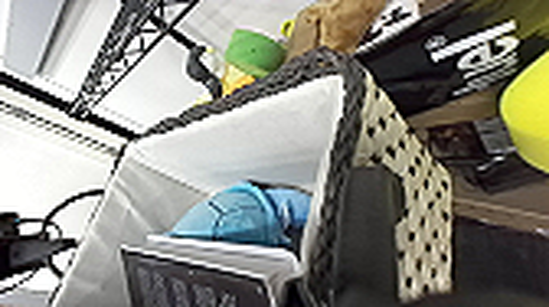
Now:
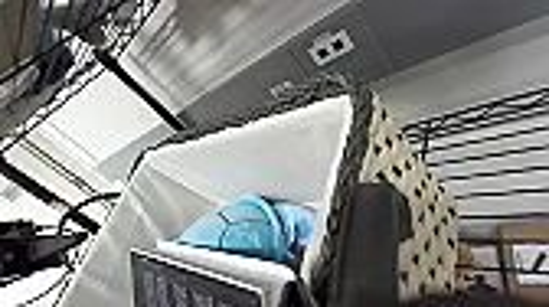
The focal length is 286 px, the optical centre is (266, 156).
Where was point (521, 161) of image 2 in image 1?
out of view
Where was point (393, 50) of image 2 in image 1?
out of view
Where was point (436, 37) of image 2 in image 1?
out of view
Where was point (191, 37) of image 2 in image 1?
out of view
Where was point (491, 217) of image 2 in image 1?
out of view
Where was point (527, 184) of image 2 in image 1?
out of view
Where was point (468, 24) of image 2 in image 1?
out of view
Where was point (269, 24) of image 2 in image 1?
out of view
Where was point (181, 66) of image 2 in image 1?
out of view
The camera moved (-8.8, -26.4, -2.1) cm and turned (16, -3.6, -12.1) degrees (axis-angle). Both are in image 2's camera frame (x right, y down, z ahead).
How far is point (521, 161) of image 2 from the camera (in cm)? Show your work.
Match in image 1: out of view, so can't triangulate
Estimated depth ≈ 50.0 cm
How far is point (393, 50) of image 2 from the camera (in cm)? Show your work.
Match in image 1: out of view, so can't triangulate
Estimated depth ≈ 39.8 cm
